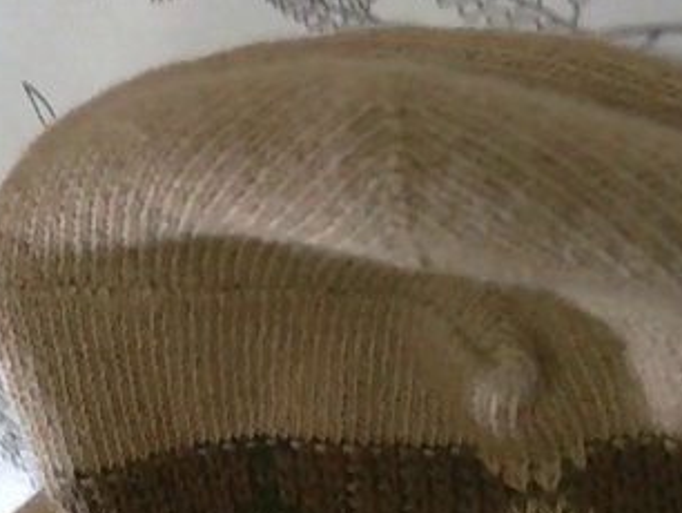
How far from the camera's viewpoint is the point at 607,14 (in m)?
0.069

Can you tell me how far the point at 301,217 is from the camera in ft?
0.220

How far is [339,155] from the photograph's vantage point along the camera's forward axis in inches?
2.56

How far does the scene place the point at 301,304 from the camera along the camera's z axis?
7.1cm

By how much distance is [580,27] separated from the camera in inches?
2.75

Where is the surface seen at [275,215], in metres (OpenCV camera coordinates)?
(-0.005, -0.003, 0.067)

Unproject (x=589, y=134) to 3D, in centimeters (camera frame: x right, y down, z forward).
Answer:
(1.7, -0.8, 6.3)

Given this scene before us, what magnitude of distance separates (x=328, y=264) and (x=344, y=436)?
0.048ft

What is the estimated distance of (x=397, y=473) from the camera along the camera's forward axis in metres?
0.071

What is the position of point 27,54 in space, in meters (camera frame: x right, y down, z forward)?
(-0.035, -0.022, 0.097)

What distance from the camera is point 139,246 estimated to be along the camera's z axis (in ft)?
0.230

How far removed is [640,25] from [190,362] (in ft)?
0.142

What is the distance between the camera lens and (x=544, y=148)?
0.063 metres

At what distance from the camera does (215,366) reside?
72 mm

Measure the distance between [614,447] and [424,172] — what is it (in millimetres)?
25

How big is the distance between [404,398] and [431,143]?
0.021m

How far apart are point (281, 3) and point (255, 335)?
3.1 centimetres
